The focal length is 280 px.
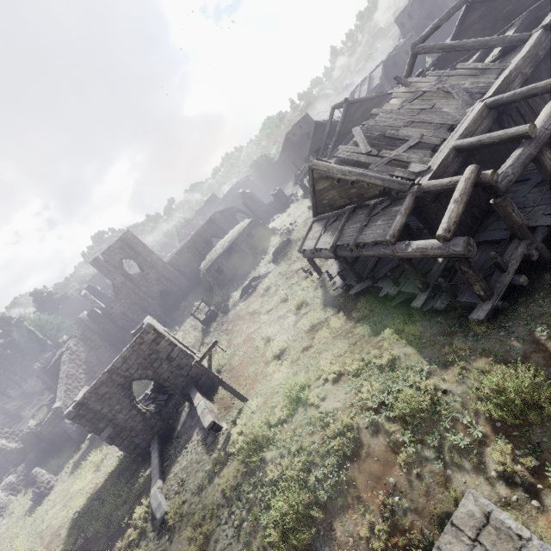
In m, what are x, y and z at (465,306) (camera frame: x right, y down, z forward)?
(6.62, 1.10, 9.60)

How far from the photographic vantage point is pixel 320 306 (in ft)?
53.6

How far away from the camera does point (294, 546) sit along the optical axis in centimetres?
735

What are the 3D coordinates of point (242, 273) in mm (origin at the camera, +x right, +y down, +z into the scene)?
(-3617, -235, 30062)

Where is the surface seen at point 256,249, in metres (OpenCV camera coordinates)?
(-2.12, -3.01, 31.61)

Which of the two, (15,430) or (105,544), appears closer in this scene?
(105,544)

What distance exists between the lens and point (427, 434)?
7266 mm

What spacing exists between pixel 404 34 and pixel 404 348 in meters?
55.4

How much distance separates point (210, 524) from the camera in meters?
9.17

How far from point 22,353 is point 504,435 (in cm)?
8817

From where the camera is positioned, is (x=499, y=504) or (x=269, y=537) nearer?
(x=499, y=504)

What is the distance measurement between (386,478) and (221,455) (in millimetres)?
6889

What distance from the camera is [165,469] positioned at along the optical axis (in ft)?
42.4

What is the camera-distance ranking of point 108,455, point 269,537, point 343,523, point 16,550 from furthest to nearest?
point 108,455 → point 16,550 → point 269,537 → point 343,523

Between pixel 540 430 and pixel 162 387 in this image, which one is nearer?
pixel 540 430

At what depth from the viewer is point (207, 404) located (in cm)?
1488

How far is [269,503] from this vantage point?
335 inches

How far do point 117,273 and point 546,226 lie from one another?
1462 inches

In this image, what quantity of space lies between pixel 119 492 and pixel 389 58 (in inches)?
2071

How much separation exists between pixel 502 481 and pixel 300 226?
24.9 meters

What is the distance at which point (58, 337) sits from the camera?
129 feet

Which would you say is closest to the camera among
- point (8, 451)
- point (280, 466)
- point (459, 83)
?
point (280, 466)

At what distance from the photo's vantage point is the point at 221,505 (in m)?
9.41
